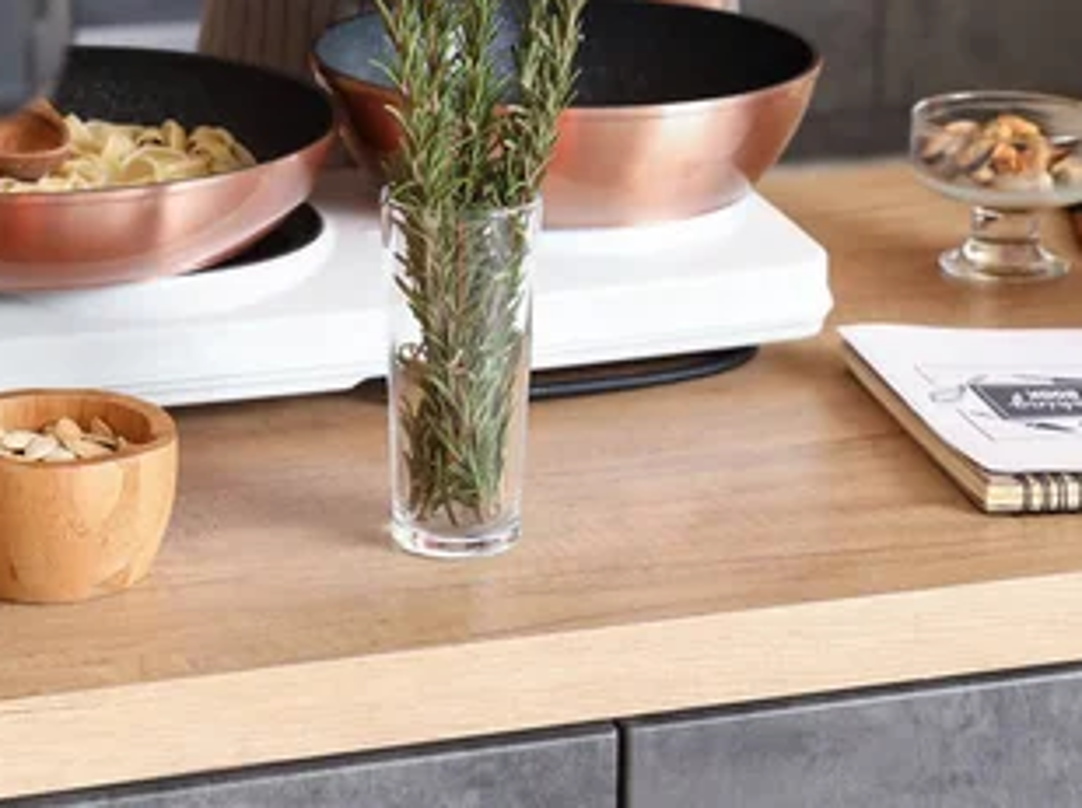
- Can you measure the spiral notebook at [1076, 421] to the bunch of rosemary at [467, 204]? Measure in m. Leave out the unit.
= 0.31
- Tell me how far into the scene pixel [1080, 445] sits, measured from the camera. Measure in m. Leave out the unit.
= 1.78
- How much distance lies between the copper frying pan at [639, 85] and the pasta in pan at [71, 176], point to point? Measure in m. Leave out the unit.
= 0.32
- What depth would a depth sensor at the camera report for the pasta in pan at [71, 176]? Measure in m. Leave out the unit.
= 1.84
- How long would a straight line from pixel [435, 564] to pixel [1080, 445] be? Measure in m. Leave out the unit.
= 0.28
